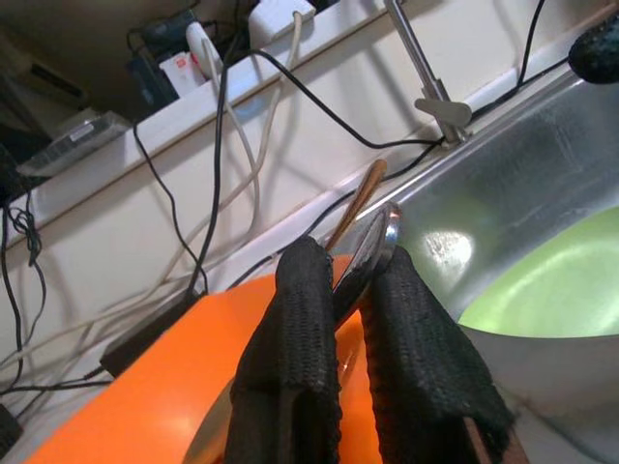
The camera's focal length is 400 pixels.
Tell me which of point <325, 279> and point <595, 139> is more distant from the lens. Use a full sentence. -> Out of point <325, 279> and point <595, 139>, the one further from the camera is point <595, 139>.
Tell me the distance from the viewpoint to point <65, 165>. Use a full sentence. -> The scene depth at point <65, 165> is 45.0 cm.
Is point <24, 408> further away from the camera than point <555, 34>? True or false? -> False
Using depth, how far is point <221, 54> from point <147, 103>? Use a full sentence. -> The distance of point <221, 54> from point <147, 103> is about 12.2 cm.
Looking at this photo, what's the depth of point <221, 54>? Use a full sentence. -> The camera is separated from point <221, 54> by 52.7 cm.
